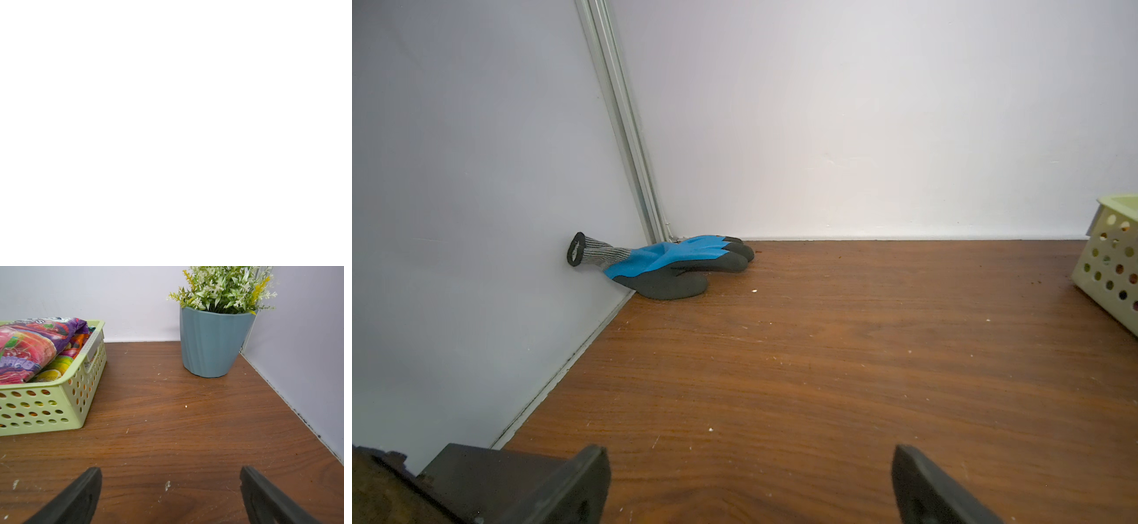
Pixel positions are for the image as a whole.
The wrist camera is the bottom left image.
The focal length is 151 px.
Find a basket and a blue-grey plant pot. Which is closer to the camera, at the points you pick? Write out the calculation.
Basket: pixel (12, 412), depth ≈ 18.1 cm
Blue-grey plant pot: pixel (210, 343), depth ≈ 26.2 cm
Depths: 18.1 < 26.2
Answer: basket
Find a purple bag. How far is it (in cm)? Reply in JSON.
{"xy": [0, 352], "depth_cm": 17.8}
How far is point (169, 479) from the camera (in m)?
0.172
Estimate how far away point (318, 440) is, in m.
0.219
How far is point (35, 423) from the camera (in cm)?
19.7
